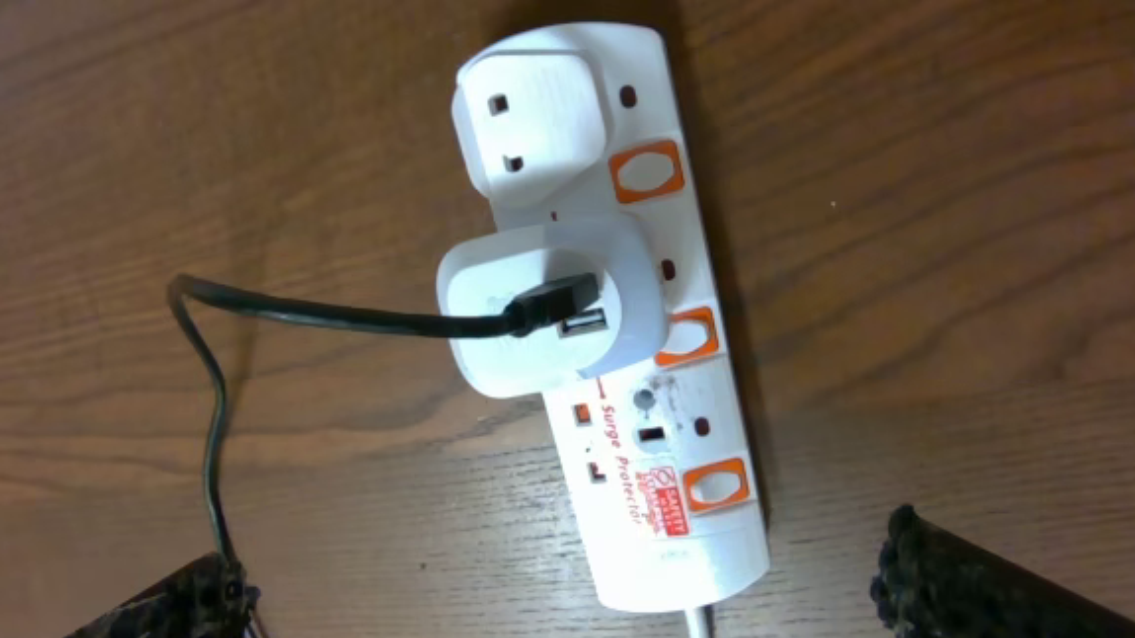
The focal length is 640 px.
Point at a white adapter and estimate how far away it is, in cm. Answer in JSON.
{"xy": [565, 105], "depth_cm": 19.6}
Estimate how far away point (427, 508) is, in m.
0.29
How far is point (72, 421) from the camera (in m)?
0.34
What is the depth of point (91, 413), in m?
0.34
